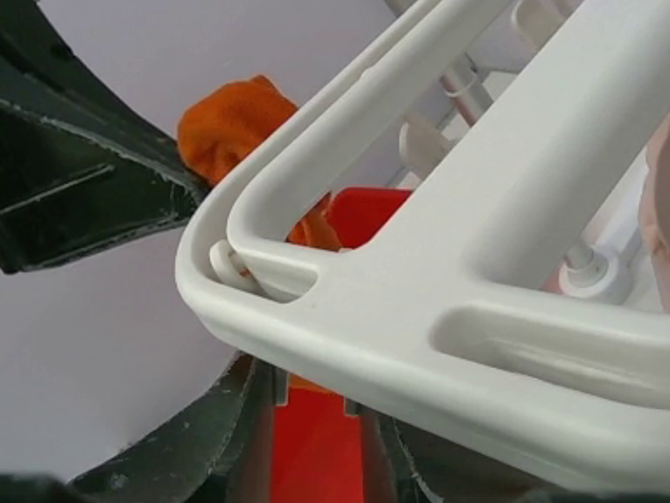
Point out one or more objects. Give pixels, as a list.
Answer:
- hanger (597, 163)

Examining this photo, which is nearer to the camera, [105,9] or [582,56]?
[582,56]

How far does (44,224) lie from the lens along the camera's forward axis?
0.778ft

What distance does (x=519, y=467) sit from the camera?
0.269 ft

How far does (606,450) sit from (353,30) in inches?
35.17

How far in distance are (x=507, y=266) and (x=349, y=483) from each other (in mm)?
42

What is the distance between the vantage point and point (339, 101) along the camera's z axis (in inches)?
5.99

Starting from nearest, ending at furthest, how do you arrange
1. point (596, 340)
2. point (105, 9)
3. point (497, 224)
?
point (596, 340) < point (497, 224) < point (105, 9)

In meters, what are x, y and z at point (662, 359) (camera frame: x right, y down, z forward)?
(0.037, 0.012, 0.075)

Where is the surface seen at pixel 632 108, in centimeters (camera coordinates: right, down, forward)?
(5.0, -2.4, 11.5)

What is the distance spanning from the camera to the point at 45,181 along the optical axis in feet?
0.753

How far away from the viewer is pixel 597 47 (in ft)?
0.402

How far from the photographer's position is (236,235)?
13.1cm

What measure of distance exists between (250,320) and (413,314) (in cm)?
2.9

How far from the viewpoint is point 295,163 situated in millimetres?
143

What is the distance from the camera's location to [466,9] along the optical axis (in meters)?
0.166

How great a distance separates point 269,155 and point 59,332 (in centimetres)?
81.0

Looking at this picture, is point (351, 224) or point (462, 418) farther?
point (351, 224)
